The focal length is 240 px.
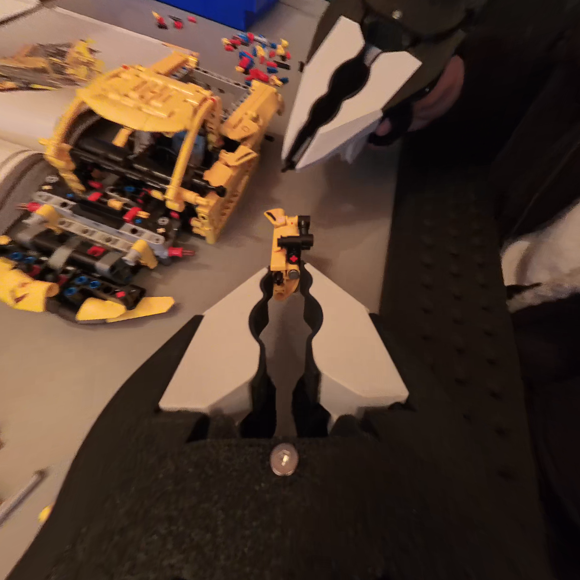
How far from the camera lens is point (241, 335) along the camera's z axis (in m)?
0.085

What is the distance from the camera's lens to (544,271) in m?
0.209

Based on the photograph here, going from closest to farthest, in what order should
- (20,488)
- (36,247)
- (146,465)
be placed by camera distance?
(146,465) → (20,488) → (36,247)

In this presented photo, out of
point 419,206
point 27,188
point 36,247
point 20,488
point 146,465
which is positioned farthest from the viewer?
point 419,206

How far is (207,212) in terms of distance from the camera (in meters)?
0.164

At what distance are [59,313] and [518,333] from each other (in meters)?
0.316

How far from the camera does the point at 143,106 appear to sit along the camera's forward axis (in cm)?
15.2

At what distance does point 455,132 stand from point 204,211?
0.886 ft

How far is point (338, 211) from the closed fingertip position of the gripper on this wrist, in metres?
0.114

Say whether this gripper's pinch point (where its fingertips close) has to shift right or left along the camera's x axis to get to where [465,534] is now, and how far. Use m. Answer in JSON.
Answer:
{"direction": "right", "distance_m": 0.029}

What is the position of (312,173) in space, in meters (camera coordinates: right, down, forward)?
(0.023, -0.121, 0.254)

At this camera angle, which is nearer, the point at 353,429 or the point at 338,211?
the point at 353,429

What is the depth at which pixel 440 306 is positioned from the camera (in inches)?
7.07

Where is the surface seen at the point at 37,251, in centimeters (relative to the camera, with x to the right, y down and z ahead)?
(-15.4, -2.3, 14.8)

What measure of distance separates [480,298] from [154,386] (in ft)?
0.730

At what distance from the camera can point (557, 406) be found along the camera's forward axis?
0.512 ft

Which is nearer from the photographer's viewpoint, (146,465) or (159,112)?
(146,465)

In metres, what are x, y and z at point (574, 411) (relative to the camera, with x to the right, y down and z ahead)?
(0.175, 0.075, 0.150)

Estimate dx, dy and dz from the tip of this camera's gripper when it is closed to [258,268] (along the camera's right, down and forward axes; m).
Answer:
(-0.025, -0.003, 0.039)

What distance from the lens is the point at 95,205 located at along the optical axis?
5.96 inches

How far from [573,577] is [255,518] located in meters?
0.209

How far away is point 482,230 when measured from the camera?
22.8 cm

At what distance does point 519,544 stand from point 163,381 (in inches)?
3.26

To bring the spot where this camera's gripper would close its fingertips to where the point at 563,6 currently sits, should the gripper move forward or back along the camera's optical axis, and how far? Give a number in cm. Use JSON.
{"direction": "forward", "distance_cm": 2.4}

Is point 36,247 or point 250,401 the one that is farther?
point 36,247

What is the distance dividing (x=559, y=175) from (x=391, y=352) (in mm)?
218

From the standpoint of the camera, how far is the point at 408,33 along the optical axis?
159 millimetres
